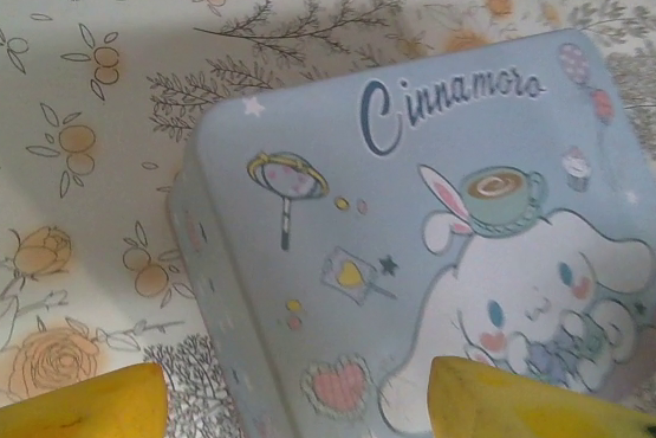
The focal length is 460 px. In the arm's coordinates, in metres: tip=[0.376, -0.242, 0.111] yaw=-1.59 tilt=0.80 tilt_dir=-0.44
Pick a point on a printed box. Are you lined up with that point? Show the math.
Printed box: pixel (403, 227)
Going straight down, the gripper lands at: (266, 377)
Gap right in the picture ≈ 0.040 m
Gap up in the picture ≈ 0.040 m
Picture right, in the arm's axes = (cos(yaw), sin(yaw)) = (cos(-1.59), sin(-1.59)) = (-0.019, -1.000)
Picture up, in the arm's axes = (-sin(yaw), cos(yaw)) = (1.000, -0.019)
Move = gap right * picture right + gap up * picture up = 0.040 * (-0.019, -1.000) + 0.040 * (1.000, -0.019) = (0.039, -0.041) m
Target = tip + move = (0.376, -0.242) + (0.039, -0.041) = (0.415, -0.283) m
Length of the move = sqrt(0.039^2 + (-0.041)^2) = 0.057 m
Lined up (within 0.02 m)? 0.057 >= 0.02, so no
